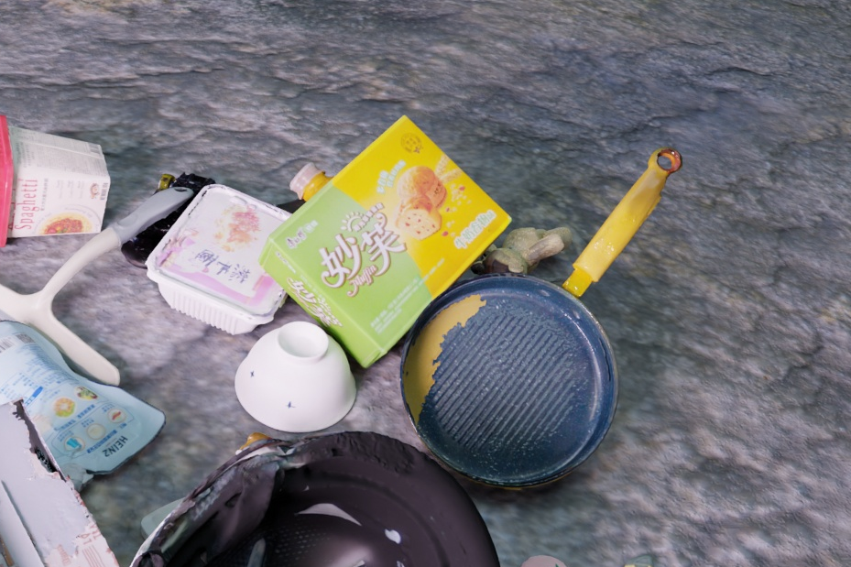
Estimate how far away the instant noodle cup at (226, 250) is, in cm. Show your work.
Endpoints: (155, 247), (283, 302)
Actual size: about 14.6 cm
Apparent size = sqrt((283 - 155)^2 + (302 - 247)^2) = 139 px
Focal length: about 840 px
Depth = focal length * actual size / apparent size = 840 * 14.6 / 139 = 88.2 cm
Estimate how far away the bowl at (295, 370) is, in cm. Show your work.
Endpoints: (234, 382), (356, 382)
Actual size: about 11.6 cm
Apparent size = 356 - 234 = 122 px
Depth = focal length * actual size / apparent size = 840 * 11.6 / 122 = 79.9 cm
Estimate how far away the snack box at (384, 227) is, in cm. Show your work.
Endpoints: (458, 165), (311, 316)
Actual size: about 21.1 cm
Apparent size = sqrt((458 - 311)^2 + (316 - 165)^2) = 211 px
Depth = focal length * actual size / apparent size = 840 * 21.1 / 211 = 84.0 cm
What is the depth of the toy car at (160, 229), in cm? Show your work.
Endpoints: (196, 174), (126, 260)
Actual size: about 12.4 cm
Apparent size = sqrt((196 - 126)^2 + (260 - 174)^2) = 111 px
Depth = focal length * actual size / apparent size = 840 * 12.4 / 111 = 93.8 cm
